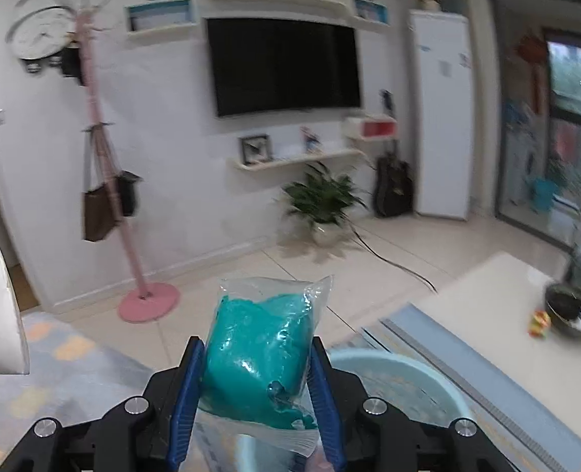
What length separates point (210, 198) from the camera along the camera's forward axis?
186.4cm

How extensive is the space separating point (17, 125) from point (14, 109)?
3.83 inches

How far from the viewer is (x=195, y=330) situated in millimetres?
1407

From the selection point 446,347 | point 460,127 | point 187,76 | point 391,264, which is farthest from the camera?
point 460,127

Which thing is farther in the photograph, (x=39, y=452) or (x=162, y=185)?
(x=162, y=185)

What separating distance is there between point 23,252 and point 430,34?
10.344 ft

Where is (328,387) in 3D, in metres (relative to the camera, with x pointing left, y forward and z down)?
(-0.012, 0.086, 0.045)

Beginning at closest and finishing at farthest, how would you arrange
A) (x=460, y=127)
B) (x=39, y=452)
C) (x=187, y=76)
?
(x=39, y=452), (x=187, y=76), (x=460, y=127)

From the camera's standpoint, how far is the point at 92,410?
216mm

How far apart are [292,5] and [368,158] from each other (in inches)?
50.73

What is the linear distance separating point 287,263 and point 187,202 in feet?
2.366

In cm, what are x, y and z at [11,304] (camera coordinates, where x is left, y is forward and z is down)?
(16.9, 13.0, 3.6)

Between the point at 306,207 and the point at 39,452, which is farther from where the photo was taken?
the point at 306,207

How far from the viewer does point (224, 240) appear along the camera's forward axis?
1.998 m

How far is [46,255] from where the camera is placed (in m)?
1.427

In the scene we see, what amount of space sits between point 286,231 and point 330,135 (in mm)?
755

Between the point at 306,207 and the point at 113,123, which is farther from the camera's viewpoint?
the point at 306,207

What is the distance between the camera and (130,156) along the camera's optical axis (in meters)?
1.541

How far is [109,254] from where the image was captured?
1640 millimetres

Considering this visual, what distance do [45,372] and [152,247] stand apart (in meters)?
1.618

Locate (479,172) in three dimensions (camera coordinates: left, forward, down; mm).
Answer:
(-1708, 2405, -610)

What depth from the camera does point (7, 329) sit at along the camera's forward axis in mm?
121

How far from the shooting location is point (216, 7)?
1.473m
